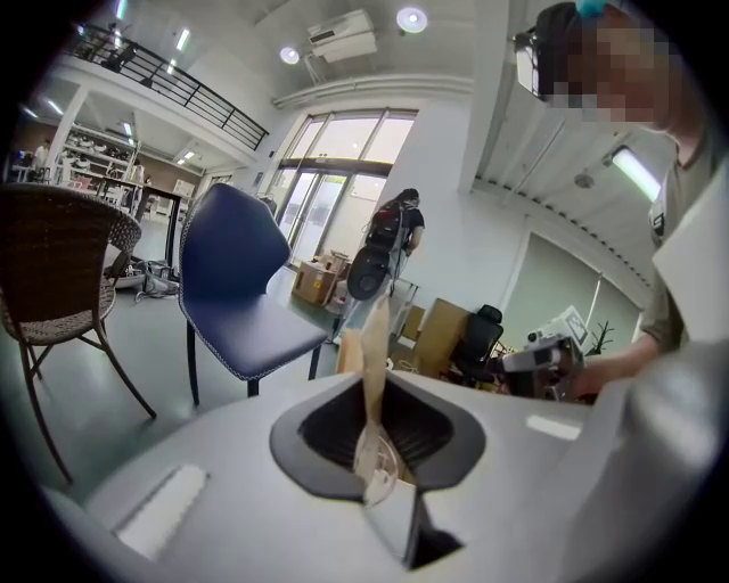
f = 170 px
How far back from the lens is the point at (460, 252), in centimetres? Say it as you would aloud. Two hundred twenty-nine centimetres
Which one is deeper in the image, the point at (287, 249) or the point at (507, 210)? The point at (507, 210)
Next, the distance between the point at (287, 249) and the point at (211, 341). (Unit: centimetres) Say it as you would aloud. Fifty-two centimetres
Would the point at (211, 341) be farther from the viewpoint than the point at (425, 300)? No
